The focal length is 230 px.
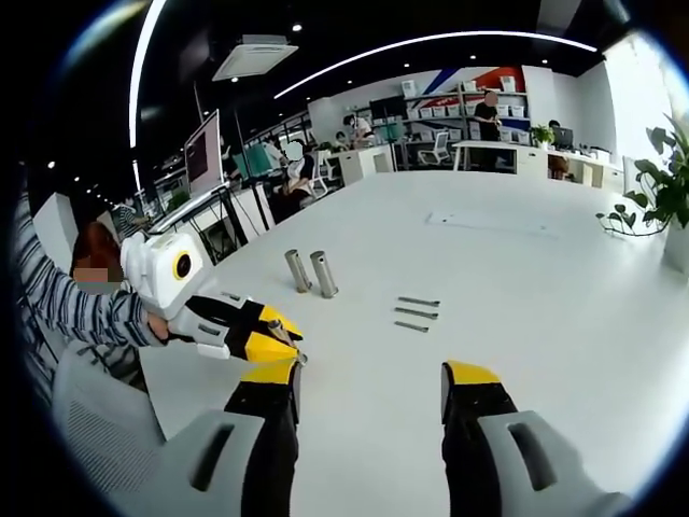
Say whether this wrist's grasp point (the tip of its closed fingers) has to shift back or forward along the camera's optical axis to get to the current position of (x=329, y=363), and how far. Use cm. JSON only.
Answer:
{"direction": "forward", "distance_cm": 9.1}

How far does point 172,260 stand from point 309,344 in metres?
0.17

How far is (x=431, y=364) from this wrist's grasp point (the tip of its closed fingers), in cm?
9.8

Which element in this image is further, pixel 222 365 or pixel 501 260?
pixel 501 260

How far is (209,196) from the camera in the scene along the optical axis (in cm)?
51.2

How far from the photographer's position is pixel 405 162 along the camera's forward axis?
4.46 meters

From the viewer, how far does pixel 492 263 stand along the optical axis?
29.9cm

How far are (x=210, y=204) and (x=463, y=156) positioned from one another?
3.71 metres

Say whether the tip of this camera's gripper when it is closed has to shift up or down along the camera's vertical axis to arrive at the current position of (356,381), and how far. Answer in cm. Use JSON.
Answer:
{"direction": "down", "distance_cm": 4.9}

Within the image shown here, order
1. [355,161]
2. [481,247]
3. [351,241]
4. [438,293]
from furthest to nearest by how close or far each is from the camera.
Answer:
[355,161]
[351,241]
[481,247]
[438,293]

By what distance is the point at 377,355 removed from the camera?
0.704 ft

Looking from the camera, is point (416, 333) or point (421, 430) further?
point (416, 333)

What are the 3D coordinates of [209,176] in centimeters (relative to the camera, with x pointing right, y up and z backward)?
(-47.4, 27.7, -57.4)

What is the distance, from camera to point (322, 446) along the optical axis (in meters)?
0.14

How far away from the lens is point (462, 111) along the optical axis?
3.66m

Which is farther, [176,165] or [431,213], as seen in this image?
[176,165]

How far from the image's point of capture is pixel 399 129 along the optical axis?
149.30 inches

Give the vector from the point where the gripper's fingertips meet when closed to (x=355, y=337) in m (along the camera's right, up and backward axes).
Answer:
(-0.007, -0.020, -0.116)

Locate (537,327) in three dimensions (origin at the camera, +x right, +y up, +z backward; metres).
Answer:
(0.196, -0.071, -0.184)

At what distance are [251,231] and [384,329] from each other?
207.3 cm

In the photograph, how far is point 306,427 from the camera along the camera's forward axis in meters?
0.16

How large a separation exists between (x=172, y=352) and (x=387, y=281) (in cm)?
36.2

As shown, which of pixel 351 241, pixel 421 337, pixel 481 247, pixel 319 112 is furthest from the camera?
pixel 319 112

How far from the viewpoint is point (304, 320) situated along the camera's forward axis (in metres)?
0.28

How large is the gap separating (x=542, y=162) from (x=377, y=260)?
2721 mm

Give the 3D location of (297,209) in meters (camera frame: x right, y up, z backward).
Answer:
(-0.655, 0.581, -2.366)

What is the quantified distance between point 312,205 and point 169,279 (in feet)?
2.16
